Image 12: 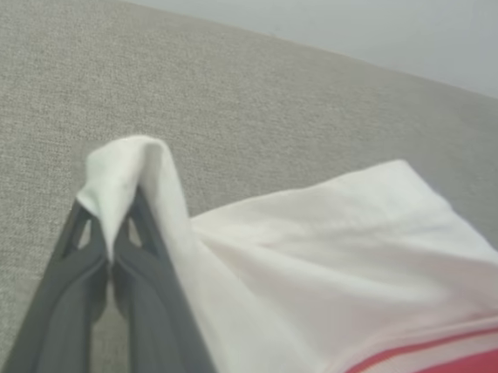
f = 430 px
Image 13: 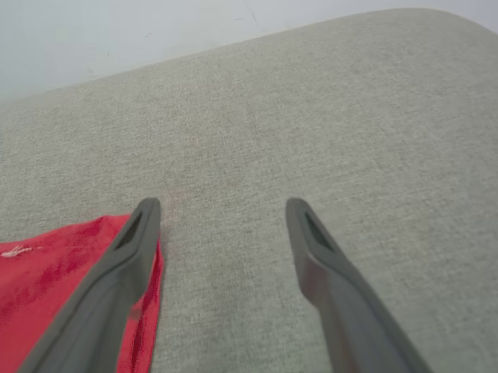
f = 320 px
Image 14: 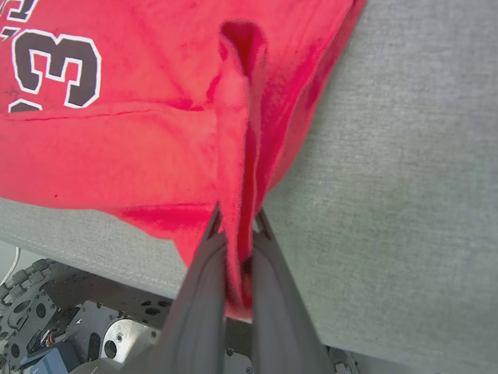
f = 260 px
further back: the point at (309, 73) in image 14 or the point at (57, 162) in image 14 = point at (57, 162) in image 14
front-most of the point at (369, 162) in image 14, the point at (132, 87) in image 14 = point at (369, 162) in image 14
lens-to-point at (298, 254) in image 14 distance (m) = 0.128
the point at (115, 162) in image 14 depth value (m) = 0.138
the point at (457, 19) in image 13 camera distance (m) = 0.332
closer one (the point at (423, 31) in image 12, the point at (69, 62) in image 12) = point at (69, 62) in image 12
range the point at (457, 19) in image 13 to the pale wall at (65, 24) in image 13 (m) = 0.493
